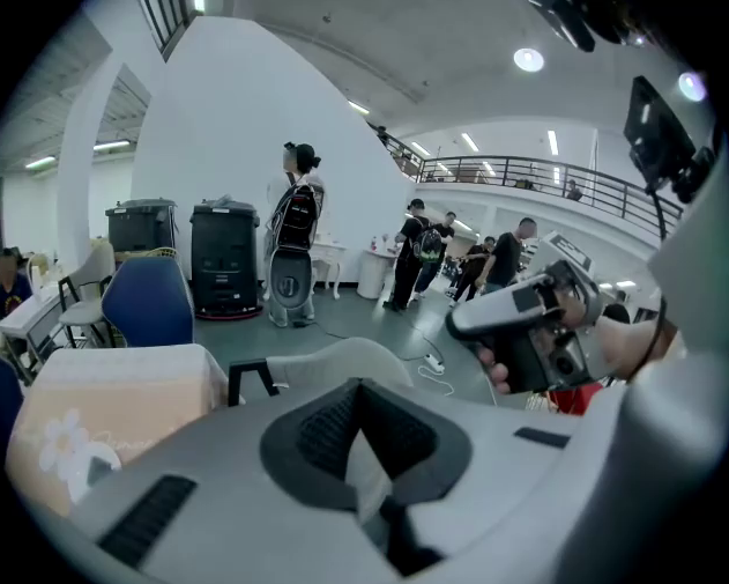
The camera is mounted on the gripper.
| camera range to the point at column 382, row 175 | 8.1 ft |
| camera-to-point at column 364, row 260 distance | 8.8 ft |
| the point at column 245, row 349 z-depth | 3.8 ft |
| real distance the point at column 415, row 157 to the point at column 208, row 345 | 20.7 ft |
